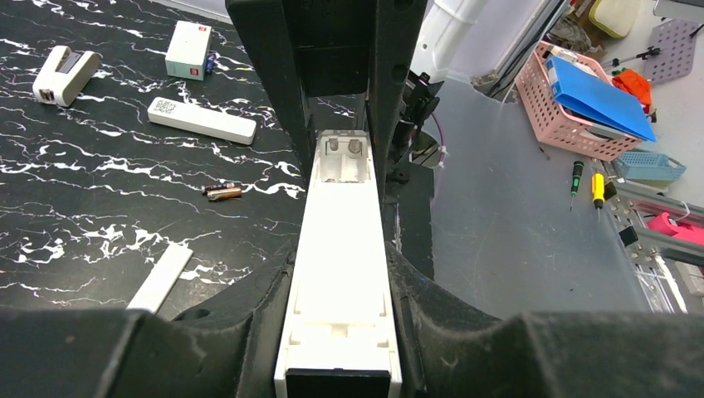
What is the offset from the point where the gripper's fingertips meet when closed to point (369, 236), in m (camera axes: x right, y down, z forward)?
(0.010, -0.006, -0.032)

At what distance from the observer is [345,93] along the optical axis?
222 mm

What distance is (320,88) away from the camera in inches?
8.41

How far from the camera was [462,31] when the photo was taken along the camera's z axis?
1.502 ft

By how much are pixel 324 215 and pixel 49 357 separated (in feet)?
0.33

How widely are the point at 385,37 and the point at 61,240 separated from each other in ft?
1.39

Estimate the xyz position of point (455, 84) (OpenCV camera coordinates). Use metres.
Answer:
(0.247, -0.266, 0.805)

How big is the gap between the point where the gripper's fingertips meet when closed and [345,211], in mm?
23

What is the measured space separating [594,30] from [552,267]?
115.65 inches

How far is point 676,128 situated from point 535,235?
2.21 m

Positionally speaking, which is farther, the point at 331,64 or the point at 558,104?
the point at 558,104

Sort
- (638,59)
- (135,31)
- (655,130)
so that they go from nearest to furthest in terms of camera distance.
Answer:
(135,31) → (655,130) → (638,59)

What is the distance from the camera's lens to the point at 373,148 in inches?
7.48

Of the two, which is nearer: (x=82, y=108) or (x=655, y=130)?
(x=82, y=108)

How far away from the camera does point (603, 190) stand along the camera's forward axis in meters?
0.70

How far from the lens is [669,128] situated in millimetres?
2081

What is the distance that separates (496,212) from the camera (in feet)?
1.99

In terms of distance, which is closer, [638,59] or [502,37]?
[502,37]

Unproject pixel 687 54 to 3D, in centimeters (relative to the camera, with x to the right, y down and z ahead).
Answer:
(206.6, -89.5, 214.6)

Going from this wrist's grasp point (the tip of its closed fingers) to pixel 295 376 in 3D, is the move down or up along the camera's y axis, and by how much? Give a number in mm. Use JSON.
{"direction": "down", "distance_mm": 19}

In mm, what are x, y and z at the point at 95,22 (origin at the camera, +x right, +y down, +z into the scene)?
(-429, -308, 606)

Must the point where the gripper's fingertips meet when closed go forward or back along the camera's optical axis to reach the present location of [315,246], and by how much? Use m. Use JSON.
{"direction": "back", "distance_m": 0.037}

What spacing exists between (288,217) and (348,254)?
1.274 feet

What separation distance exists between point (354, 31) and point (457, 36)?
1.137 feet

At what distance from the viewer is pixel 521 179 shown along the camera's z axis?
2.208 ft

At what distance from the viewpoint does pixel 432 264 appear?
0.50 metres

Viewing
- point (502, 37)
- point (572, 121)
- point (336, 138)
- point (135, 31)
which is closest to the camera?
point (336, 138)
